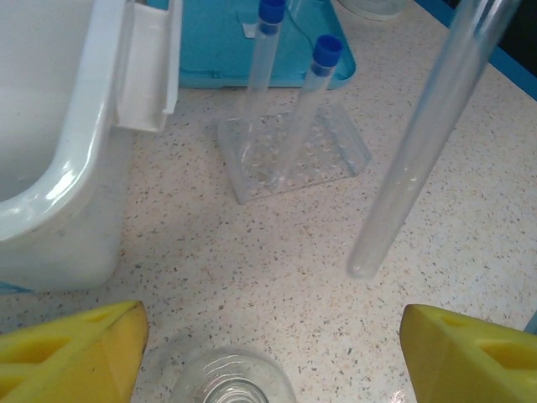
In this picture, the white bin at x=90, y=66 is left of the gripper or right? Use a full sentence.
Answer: The white bin at x=90, y=66 is positioned to the gripper's left.
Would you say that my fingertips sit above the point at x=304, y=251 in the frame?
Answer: No.
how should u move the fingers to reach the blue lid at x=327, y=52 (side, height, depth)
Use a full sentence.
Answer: Relative to the gripper's fingertips, the blue lid at x=327, y=52 is positioned 2.8 cm to the right, 6.4 cm up and 12.6 cm forward.
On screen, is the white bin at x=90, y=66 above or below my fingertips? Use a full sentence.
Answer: In the image, the white bin at x=90, y=66 is above the fingertips.
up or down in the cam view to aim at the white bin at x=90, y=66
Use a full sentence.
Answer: Going by the hand-eye camera, the hand must shift toward the white bin at x=90, y=66 up.
